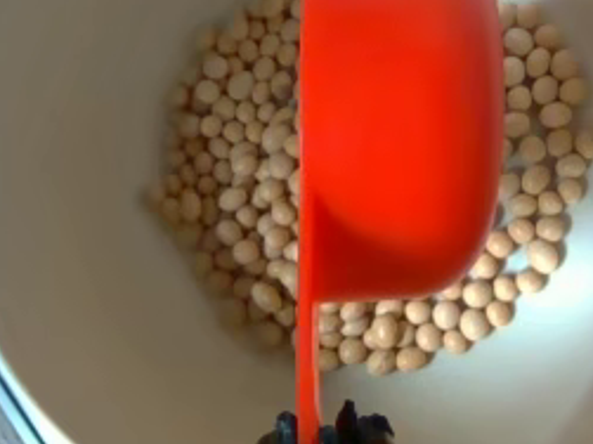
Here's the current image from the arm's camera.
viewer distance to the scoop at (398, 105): 4.0 in
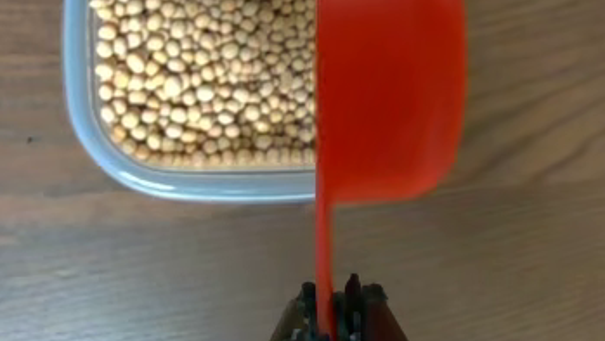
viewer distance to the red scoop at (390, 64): 4.0 in
